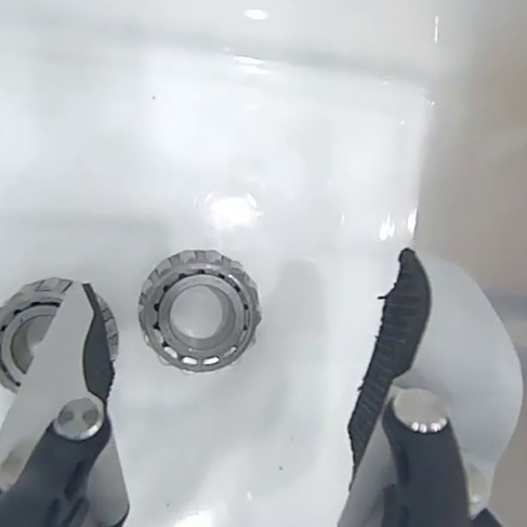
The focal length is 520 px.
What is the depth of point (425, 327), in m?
0.094
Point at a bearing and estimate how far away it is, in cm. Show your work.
Location: (198, 324)
Opposite edges: (199, 250), (199, 372)
Span in pixels = 372 - 250 = 122 px
Real span ≈ 3.7 cm
Depth = focal length · real span / span in pixels = 520 · 3.7 / 122 = 15.8 cm
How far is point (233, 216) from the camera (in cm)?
16.8
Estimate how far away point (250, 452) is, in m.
0.177
